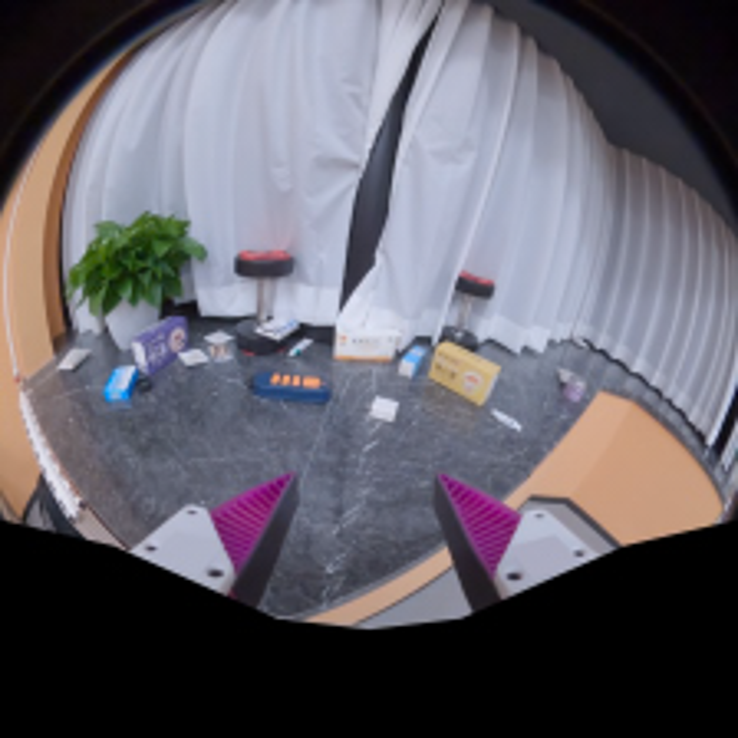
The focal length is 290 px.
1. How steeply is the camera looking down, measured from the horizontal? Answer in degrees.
30
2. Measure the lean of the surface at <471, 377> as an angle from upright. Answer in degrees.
1
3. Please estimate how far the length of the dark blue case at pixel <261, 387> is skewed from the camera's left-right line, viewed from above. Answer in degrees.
1
